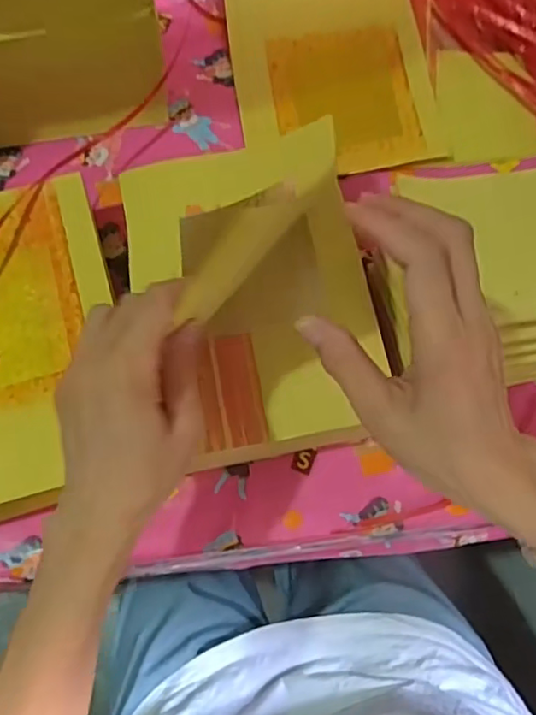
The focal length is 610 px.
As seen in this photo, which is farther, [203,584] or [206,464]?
[203,584]

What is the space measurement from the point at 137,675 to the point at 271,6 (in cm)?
63.2

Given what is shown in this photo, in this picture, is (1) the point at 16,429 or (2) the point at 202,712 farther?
(2) the point at 202,712

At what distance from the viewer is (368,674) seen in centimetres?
52.3

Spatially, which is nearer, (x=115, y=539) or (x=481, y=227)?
(x=115, y=539)

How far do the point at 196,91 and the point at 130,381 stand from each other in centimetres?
37.0

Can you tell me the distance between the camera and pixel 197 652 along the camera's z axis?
0.565 meters

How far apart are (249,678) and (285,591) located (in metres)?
0.114

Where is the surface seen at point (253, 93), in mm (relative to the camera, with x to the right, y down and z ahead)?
(-13, -236, 565)

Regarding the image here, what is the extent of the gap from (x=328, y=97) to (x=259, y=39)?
8.5 centimetres

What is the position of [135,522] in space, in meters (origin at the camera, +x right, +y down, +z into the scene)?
(-0.066, 0.082, 0.300)

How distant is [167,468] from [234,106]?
380 millimetres

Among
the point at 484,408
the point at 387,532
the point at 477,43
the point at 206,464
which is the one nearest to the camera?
the point at 484,408

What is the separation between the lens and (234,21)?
579mm

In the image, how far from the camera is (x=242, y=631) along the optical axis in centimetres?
59.0

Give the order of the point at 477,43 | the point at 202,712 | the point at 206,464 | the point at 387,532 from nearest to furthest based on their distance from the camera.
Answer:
the point at 206,464 < the point at 387,532 < the point at 202,712 < the point at 477,43

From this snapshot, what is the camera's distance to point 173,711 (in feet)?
1.681

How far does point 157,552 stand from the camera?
436 mm

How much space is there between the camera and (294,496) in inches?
17.40

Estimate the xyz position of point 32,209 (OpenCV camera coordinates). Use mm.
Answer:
(-174, -108, 464)

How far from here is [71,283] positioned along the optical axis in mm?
450

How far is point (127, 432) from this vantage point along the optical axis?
296 mm

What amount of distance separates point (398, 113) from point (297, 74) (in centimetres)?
9.9
